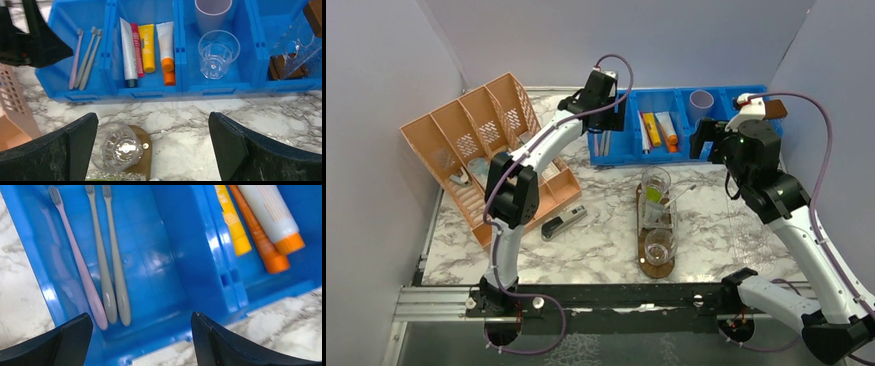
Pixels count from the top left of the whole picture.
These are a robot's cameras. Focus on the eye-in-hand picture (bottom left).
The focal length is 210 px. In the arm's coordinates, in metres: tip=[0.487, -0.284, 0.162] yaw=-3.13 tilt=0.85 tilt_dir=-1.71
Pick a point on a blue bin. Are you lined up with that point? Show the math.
Blue bin: pixel (165, 239)
Going straight down, the gripper lands at: (128, 301)
Offset right in the image ≈ 0.050 m
Offset up in the image ≈ 0.082 m
Image right, in the arm's axes = (cos(yaw), sin(yaw)) = (cos(-3.13), sin(-3.13)) = (-1.000, -0.012)
Image up, in the arm's axes = (-sin(yaw), cos(yaw)) = (0.012, -1.000)
Move = offset right × image right + offset up × image up = 0.050 × (-1.000, -0.012) + 0.082 × (0.012, -1.000) = (-0.049, -0.083) m
Goal = tip + move = (0.487, -0.284) + (-0.049, -0.083) = (0.438, -0.367) m
Length of the move = √((-0.049)² + (-0.083)²) = 0.096 m
Lined up (within 0.02 m)? 0.096 ≥ 0.02, so no
